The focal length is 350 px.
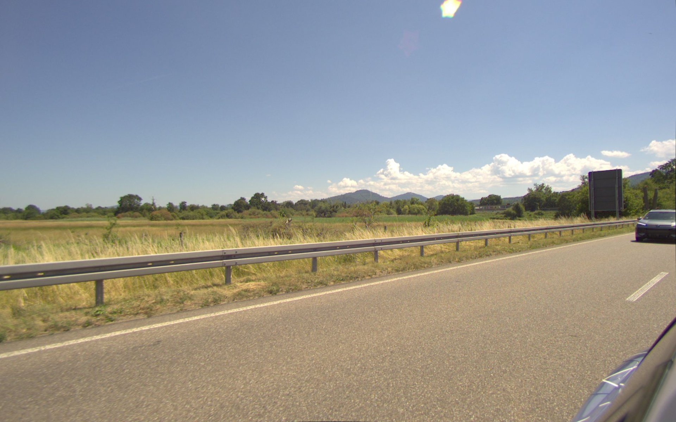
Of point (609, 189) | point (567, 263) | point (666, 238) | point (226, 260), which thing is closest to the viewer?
point (226, 260)

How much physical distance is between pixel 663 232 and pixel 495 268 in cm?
1344

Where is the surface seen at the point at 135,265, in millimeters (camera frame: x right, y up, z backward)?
(-3081, -880, -5441)

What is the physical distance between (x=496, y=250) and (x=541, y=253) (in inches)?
56.7

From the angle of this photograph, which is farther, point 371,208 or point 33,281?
point 371,208

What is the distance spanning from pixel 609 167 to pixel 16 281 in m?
39.7

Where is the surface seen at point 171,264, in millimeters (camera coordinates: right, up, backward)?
(-2660, -913, -5731)

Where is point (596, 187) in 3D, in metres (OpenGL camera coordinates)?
(24.07, 1.75, -32.01)

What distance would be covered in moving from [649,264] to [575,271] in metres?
2.94

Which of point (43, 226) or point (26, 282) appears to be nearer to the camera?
point (26, 282)

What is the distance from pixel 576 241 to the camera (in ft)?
52.0

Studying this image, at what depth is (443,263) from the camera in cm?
946

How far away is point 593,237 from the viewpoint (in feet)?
59.7

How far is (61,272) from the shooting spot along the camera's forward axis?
4.84m

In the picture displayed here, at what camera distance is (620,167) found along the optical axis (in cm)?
3074

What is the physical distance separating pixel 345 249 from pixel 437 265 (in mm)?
2601

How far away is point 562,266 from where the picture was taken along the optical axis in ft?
29.2

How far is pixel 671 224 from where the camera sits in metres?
16.0

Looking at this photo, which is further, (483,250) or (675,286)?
(483,250)

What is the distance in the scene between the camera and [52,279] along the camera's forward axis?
15.5 feet

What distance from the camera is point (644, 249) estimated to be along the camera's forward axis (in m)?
12.6

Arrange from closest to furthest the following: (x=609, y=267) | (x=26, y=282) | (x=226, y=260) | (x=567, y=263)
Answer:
(x=26, y=282)
(x=226, y=260)
(x=609, y=267)
(x=567, y=263)

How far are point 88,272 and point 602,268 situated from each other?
11.0 m
